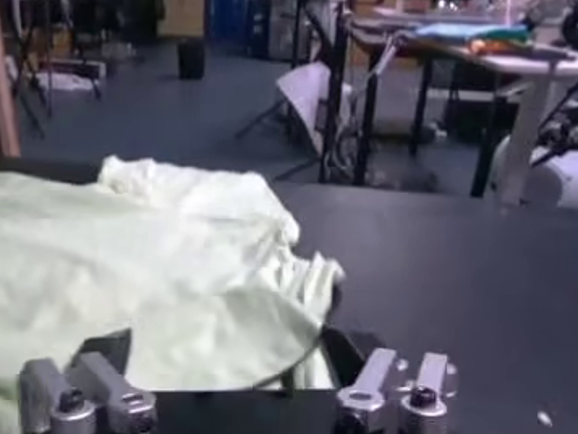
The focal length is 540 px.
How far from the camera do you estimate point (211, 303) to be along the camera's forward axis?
31.3 centimetres

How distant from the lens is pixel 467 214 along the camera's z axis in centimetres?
53.2

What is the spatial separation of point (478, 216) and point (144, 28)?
7.44m

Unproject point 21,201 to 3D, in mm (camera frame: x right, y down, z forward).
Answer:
(-240, -14, 449)

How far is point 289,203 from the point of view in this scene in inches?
20.53

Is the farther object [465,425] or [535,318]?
[535,318]

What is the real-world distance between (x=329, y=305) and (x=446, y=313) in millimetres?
79

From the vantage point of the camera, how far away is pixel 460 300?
0.40 m

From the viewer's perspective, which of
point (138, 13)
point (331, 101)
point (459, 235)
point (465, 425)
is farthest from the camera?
point (138, 13)

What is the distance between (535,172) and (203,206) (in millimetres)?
2449

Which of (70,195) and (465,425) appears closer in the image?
(465,425)

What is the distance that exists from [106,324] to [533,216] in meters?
0.41

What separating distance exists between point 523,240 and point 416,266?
117 mm

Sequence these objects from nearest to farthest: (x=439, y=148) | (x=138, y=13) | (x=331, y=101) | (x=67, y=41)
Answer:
(x=331, y=101) < (x=439, y=148) < (x=67, y=41) < (x=138, y=13)

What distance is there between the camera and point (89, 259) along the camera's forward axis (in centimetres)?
37.5

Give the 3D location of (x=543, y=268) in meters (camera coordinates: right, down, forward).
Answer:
(0.194, 0.040, 0.449)

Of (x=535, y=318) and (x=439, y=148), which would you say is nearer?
(x=535, y=318)

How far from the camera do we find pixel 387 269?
424 millimetres

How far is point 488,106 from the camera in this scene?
382.2 cm

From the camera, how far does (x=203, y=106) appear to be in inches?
161.19

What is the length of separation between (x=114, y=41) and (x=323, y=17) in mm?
3216

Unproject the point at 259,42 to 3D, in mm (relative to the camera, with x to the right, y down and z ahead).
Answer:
(-373, -2125, 6520)

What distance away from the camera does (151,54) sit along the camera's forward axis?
244.49 inches
